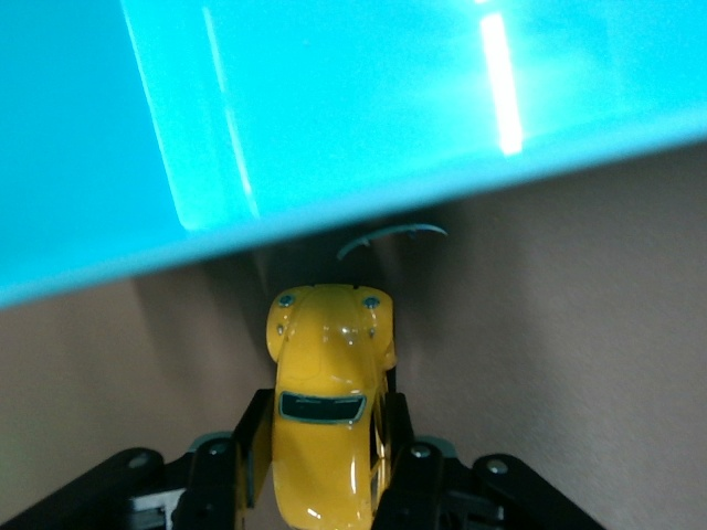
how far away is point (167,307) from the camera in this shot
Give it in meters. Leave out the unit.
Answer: 0.189
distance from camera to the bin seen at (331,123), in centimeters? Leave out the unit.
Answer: 16.4
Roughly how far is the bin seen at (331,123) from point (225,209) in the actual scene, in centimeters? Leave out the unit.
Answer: 5.5
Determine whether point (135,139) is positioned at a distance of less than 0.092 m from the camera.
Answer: nope
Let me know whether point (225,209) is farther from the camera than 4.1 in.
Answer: yep
